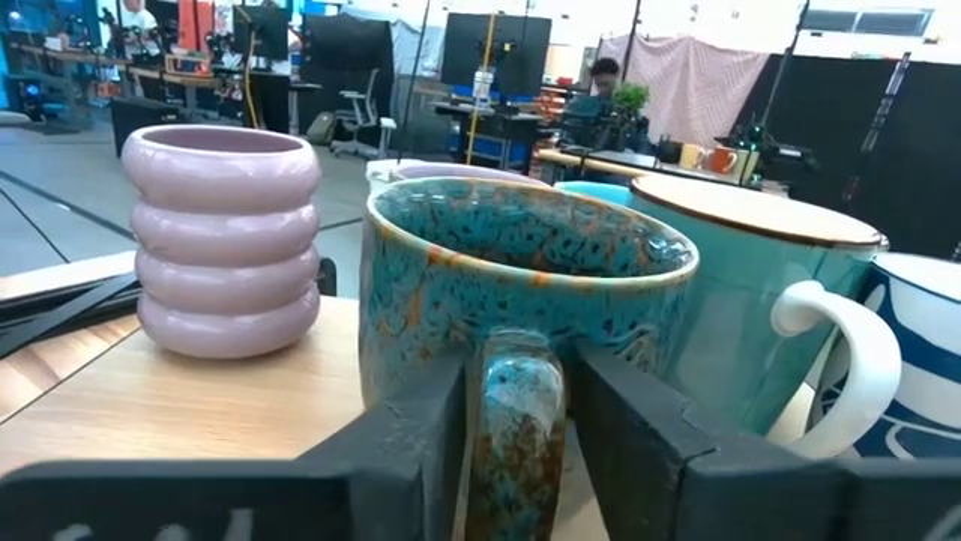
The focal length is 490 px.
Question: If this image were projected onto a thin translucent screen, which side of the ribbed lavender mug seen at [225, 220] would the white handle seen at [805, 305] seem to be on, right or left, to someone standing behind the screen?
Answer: left

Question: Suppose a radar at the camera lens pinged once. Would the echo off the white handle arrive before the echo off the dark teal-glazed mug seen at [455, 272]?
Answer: no

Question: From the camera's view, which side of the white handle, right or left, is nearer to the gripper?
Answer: left

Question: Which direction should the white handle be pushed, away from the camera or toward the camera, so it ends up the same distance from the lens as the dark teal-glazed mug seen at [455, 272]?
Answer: toward the camera

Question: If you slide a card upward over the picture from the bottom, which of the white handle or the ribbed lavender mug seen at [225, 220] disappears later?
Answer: the ribbed lavender mug

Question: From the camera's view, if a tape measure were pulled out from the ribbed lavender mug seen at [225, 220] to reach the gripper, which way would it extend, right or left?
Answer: right

